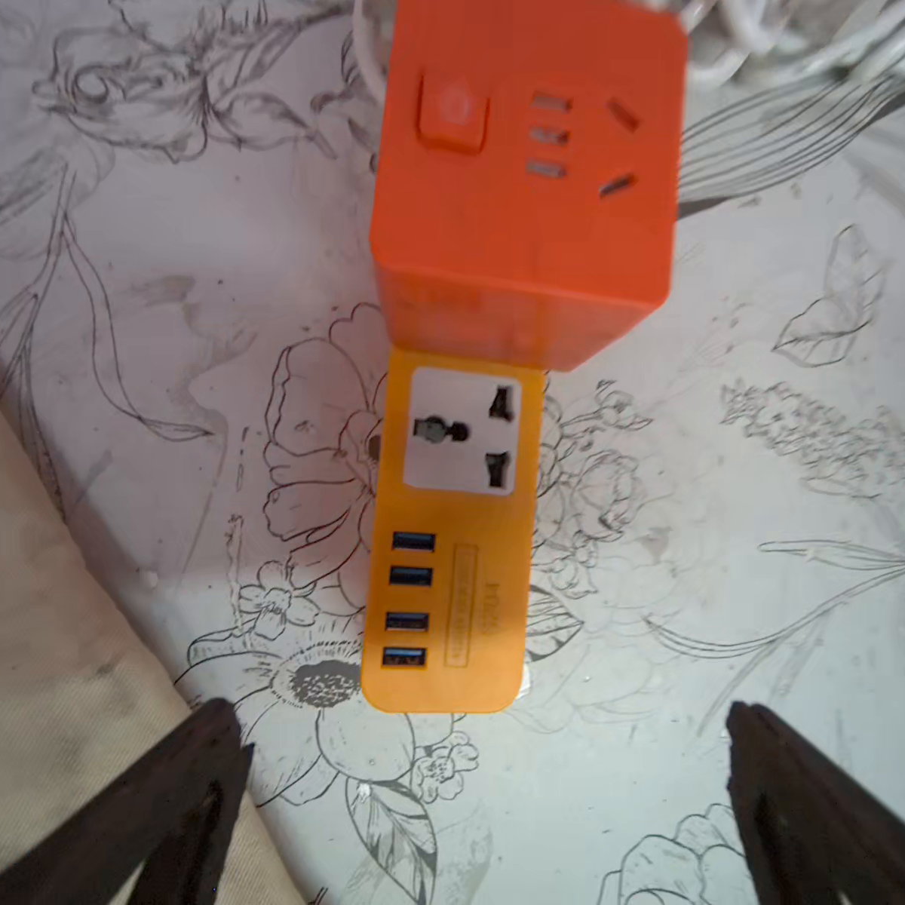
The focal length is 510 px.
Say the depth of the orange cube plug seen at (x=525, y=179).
I'd say 9 cm.
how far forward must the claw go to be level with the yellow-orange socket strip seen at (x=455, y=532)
Around 5 cm to go.
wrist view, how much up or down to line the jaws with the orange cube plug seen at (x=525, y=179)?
A correction of 9 cm up.
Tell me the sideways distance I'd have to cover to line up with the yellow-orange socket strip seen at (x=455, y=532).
1 cm to the left, more or less.
